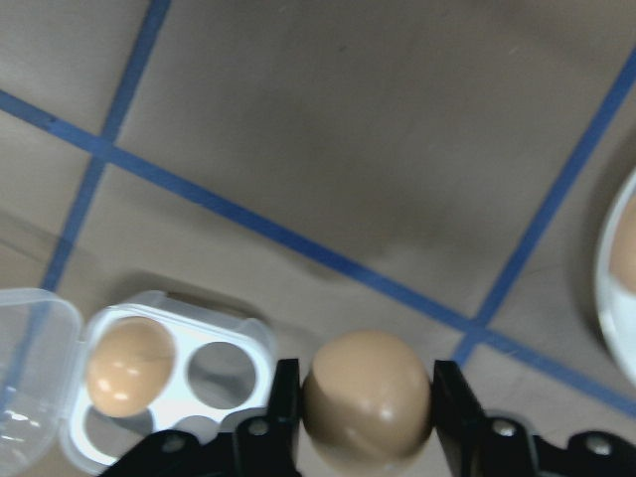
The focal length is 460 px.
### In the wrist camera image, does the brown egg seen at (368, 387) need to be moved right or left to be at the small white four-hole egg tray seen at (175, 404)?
left

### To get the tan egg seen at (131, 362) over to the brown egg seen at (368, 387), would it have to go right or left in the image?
right

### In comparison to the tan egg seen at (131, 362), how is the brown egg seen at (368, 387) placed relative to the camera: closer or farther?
closer

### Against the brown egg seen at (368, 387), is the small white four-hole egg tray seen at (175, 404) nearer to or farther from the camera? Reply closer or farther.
farther

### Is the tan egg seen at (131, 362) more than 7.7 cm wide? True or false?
false

